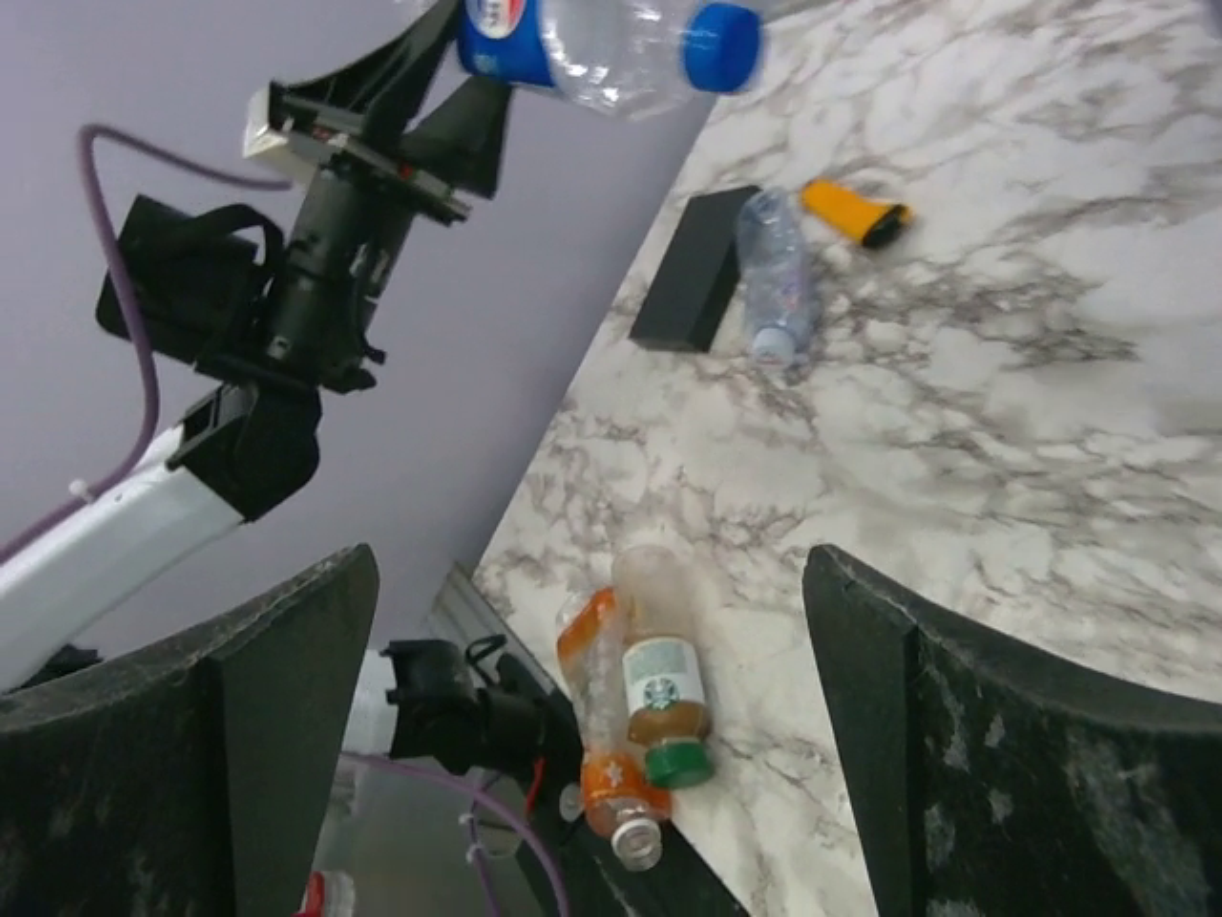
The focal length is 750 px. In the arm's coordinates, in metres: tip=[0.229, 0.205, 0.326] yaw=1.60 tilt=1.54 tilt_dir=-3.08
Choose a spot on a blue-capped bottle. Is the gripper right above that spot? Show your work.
Blue-capped bottle: pixel (625, 58)
Spot straight below the gripper: (1141, 806)
Error right in the picture ≈ 0.006 m (measured in the arm's xy plane; from this camera angle, the point appears left of the landing spot)
Error up in the picture ≈ 0.223 m
Picture right, in the arm's axes = (cos(yaw), sin(yaw)) = (cos(1.60), sin(1.60)) = (-0.029, 1.000)
Picture up, in the arm's axes = (-sin(yaw), cos(yaw)) = (-1.000, -0.029)
Move = error right × picture right + error up × picture up = 0.006 × (-0.029, 1.000) + 0.223 × (-1.000, -0.029) = (-0.223, 0.000) m
Goal = tip + move = (0.229, 0.205) + (-0.223, 0.000) = (0.006, 0.205) m
Distance to move = √((-0.223)² + 0.000²) = 0.223 m
Lined up (within 0.02 m)? 0.223 ≥ 0.02, so no
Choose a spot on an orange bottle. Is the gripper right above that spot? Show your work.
Orange bottle: pixel (625, 810)
Spot straight below the gripper: (1141, 806)
Error right in the picture ≈ -0.279 m
Error up in the picture ≈ 0.040 m
Picture right, in the arm's axes = (cos(yaw), sin(yaw)) = (cos(1.60), sin(1.60)) = (-0.029, 1.000)
Picture up, in the arm's axes = (-sin(yaw), cos(yaw)) = (-1.000, -0.029)
Move = error right × picture right + error up × picture up = -0.279 × (-0.029, 1.000) + 0.040 × (-1.000, -0.029) = (-0.032, -0.280) m
Goal = tip + move = (0.229, 0.205) + (-0.032, -0.280) = (0.197, -0.075) m
Distance to move = √((-0.032)² + (-0.280)²) = 0.282 m
Lined up (within 0.02 m)? 0.282 ≥ 0.02, so no
